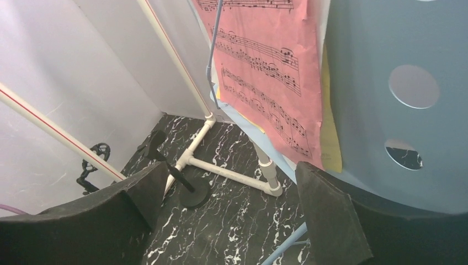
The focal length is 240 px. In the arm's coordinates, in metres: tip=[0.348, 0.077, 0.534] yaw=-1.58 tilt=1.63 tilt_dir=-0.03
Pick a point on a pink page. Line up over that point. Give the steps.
Pink page: at (265, 51)
Going straight down, the gripper lands: below the image
Offset right in the image ≈ 0.036 m
Offset up in the image ≈ 0.070 m
Image right, in the arm's axes = (cos(yaw), sin(yaw)) = (cos(-1.58), sin(-1.58)) = (-0.009, -1.000)
Image up, in the arm's axes = (-sin(yaw), cos(yaw)) = (1.000, -0.009)
Move = offset right × image right + offset up × image up = 0.036 × (-0.009, -1.000) + 0.070 × (1.000, -0.009) = (0.070, -0.037) m
Target = tip + move = (0.348, 0.077) + (0.070, -0.037) = (0.418, 0.040) m
Length of the move = √(0.070² + (-0.037)²) = 0.079 m
Lined up already (within 0.02 m)? 0.079 ≥ 0.02, so no
